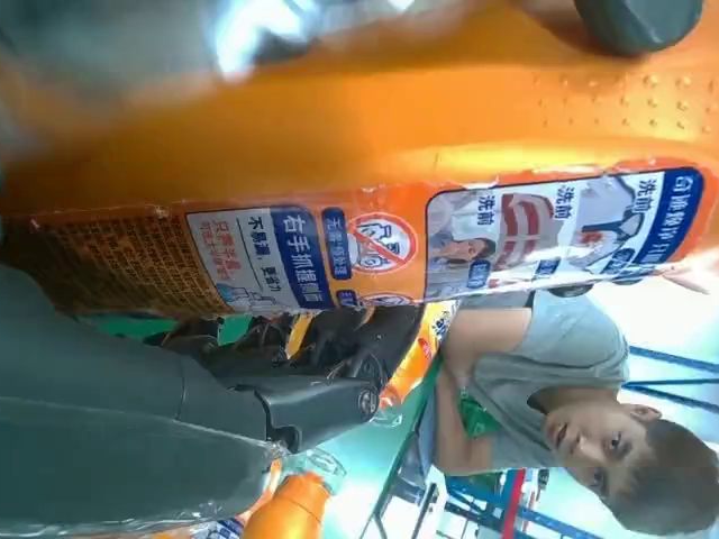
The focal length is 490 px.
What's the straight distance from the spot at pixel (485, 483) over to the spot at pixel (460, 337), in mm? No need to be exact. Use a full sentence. As the crow flies, the spot at pixel (485, 483) to the spot at pixel (460, 337) is 1932 millimeters.
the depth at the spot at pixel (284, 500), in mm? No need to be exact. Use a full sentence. Seen from the camera, the spot at pixel (284, 500) lies at a depth of 422 millimeters.
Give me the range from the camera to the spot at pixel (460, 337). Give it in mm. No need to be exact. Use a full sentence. The spot at pixel (460, 337) has a depth from the camera of 926 millimeters.
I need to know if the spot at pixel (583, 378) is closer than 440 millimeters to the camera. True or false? False
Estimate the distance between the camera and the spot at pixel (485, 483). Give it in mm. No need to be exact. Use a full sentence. The spot at pixel (485, 483) sits 2527 millimeters from the camera.
